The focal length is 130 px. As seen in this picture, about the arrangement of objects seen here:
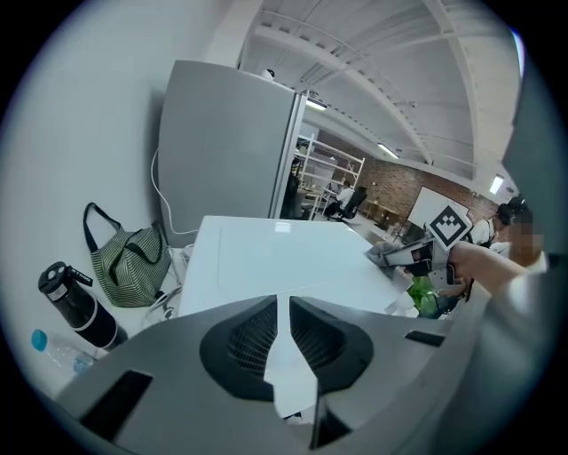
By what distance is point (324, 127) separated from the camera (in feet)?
9.89

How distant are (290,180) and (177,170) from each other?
1227mm

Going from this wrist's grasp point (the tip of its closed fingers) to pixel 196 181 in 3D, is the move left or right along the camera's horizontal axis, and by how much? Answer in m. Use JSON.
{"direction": "left", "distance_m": 0.338}

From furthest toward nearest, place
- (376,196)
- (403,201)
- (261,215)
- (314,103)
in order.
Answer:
1. (376,196)
2. (403,201)
3. (314,103)
4. (261,215)

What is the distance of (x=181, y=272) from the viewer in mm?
367

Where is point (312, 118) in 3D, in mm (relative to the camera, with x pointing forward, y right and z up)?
(2788, 696, 2671)

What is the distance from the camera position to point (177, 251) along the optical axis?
0.44 m

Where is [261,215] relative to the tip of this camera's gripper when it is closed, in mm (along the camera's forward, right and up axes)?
(528, -121, 102)

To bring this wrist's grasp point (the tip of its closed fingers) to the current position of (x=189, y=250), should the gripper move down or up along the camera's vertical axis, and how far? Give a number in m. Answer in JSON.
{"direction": "down", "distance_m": 0.045}

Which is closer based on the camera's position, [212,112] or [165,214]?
[212,112]

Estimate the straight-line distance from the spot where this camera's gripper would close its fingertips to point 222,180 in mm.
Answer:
508

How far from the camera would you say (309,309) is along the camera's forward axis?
79 millimetres

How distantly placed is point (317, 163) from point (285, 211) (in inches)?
95.49

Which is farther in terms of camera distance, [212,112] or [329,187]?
[329,187]

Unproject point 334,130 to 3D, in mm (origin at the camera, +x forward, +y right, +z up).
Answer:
(3060, 1330, 2584)

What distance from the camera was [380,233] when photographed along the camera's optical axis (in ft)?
11.08

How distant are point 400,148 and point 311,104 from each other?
3217mm

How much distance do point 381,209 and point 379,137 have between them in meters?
2.29

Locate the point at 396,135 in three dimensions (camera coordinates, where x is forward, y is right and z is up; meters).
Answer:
(2.540, 2.956, 2.397)

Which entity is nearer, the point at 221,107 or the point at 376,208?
the point at 221,107

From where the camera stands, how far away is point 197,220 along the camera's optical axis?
0.49 meters

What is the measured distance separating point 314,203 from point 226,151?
7.256ft

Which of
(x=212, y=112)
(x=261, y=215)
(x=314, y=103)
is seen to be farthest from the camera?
(x=314, y=103)

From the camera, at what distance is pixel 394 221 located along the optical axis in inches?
140.77

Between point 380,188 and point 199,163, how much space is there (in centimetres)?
516.4

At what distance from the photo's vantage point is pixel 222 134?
0.41 meters

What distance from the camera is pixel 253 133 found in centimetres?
46.2
